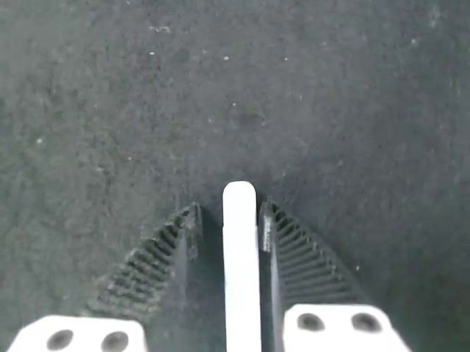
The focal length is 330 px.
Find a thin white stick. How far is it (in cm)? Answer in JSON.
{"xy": [240, 257], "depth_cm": 11.3}
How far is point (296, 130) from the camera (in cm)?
11.8
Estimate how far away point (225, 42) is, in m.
0.115
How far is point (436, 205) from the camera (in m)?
0.122
